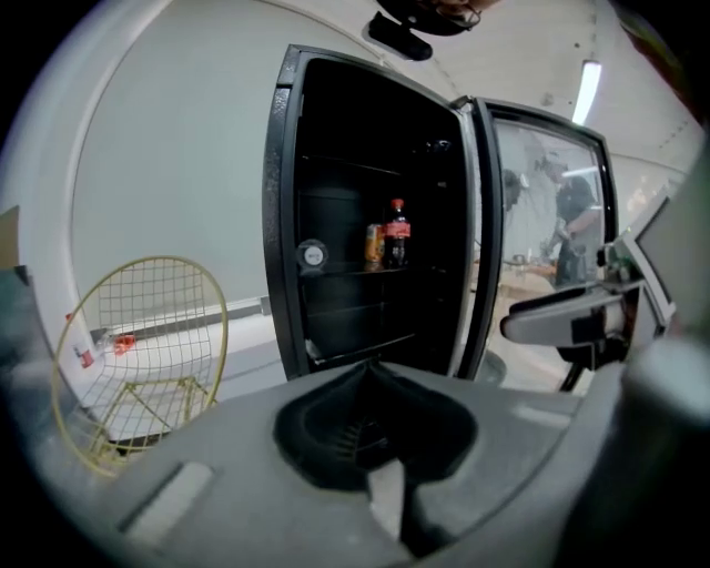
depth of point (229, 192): 56.0 cm
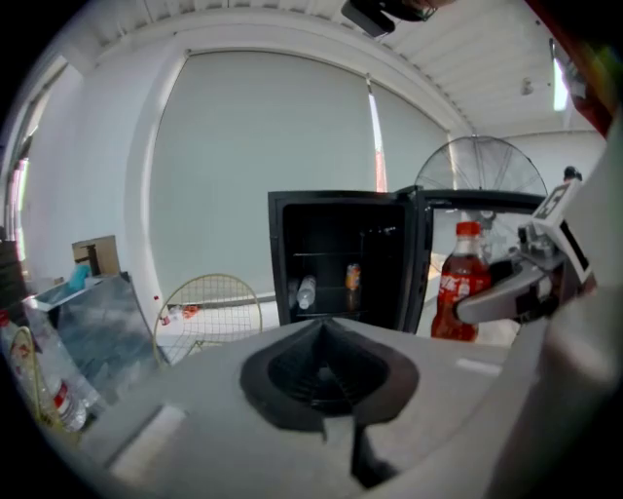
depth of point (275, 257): 35.3 cm
